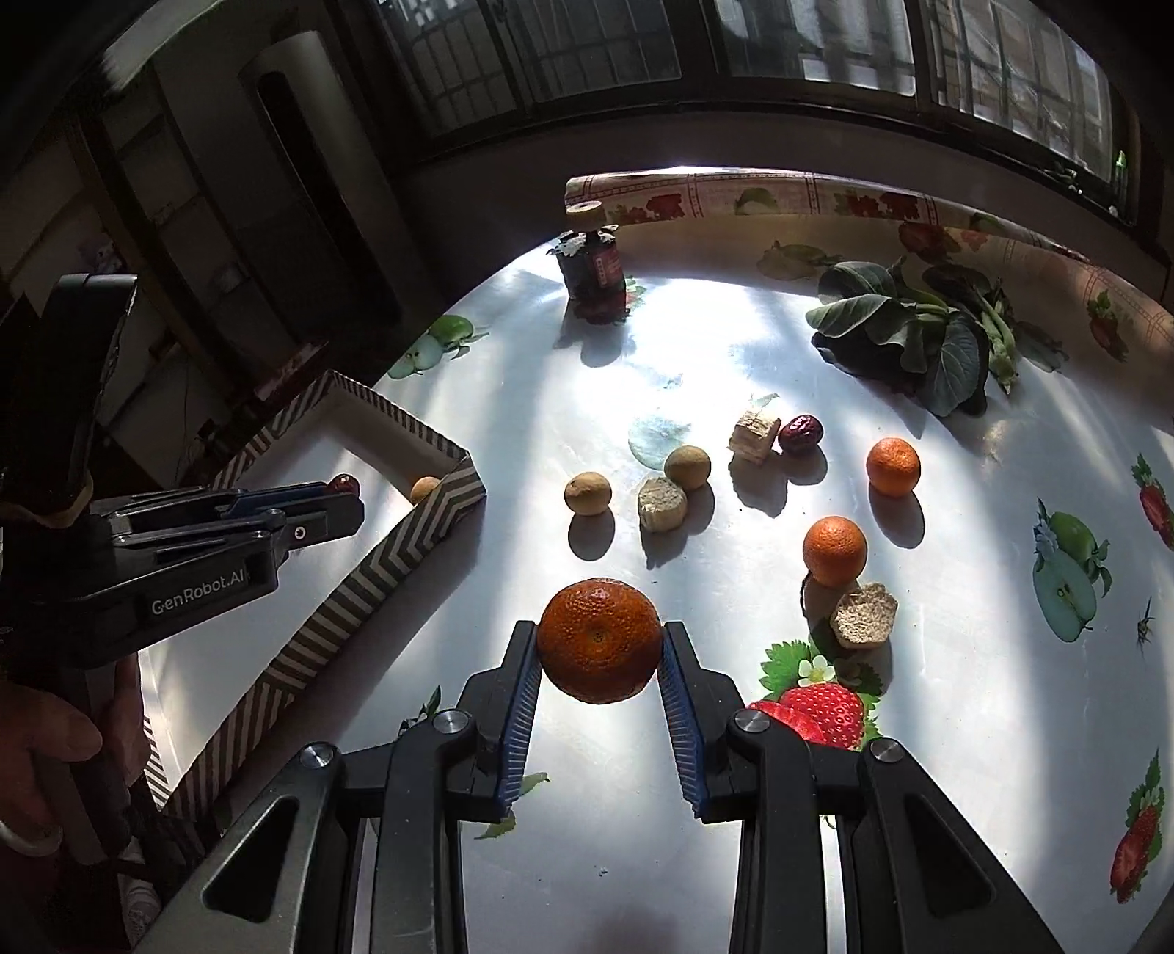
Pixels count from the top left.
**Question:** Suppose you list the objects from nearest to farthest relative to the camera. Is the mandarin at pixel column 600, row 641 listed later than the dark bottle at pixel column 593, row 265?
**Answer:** no

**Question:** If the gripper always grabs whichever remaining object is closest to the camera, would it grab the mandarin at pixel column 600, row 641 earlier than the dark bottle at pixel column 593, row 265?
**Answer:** yes

